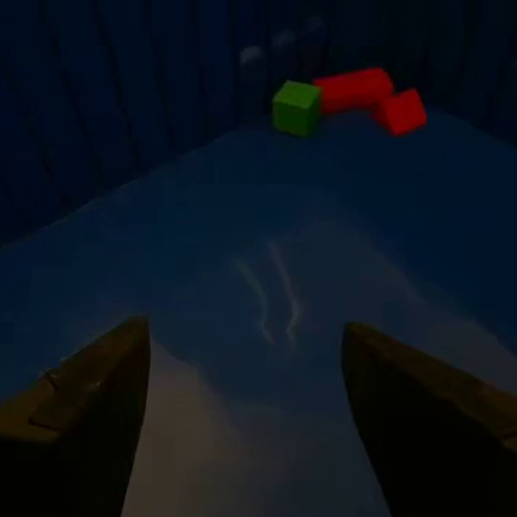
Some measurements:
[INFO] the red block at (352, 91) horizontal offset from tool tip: right 12 cm
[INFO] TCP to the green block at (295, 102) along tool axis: 29 cm
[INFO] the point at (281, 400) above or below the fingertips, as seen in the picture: below
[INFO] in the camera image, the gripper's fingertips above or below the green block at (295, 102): below
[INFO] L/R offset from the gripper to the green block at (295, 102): right 6 cm
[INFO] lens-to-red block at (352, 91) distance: 38 cm
